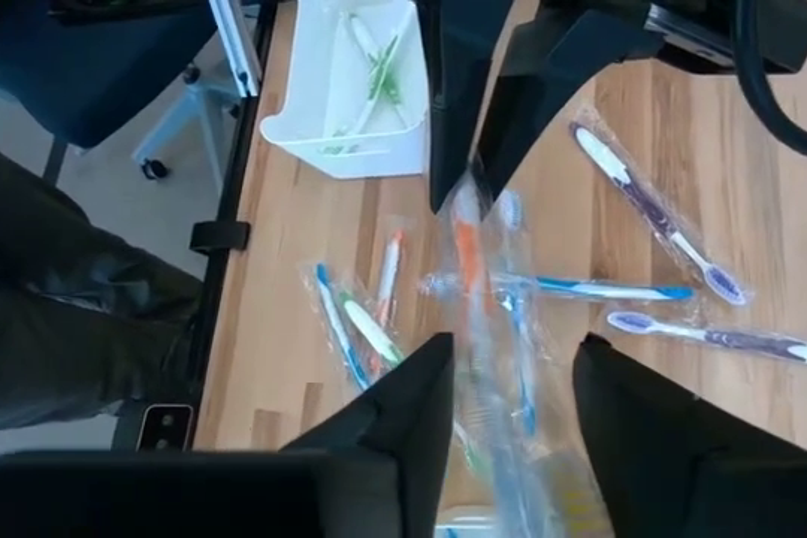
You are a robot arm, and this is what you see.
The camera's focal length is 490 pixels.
The left/right displacement of the toothbrush at (719, 281) relative to the tool tip is 163mm right.
Along where the gripper points, the separation between its tips and the toothbrush at (719, 281) is 217mm.
